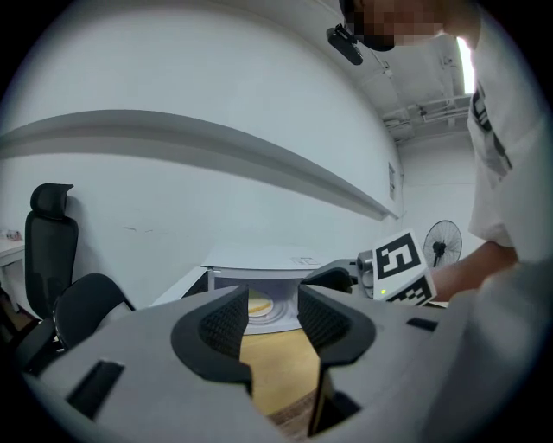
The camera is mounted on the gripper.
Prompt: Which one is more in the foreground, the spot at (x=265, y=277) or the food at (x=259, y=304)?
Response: the spot at (x=265, y=277)

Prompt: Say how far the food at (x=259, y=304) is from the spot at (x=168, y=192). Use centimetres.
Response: 64.8 centimetres

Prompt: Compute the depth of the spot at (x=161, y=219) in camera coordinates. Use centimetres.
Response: 51.0 centimetres

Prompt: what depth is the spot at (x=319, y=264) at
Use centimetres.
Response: 41.5 centimetres

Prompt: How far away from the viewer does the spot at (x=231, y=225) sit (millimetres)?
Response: 688 millimetres

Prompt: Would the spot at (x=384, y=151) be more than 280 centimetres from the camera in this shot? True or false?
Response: false

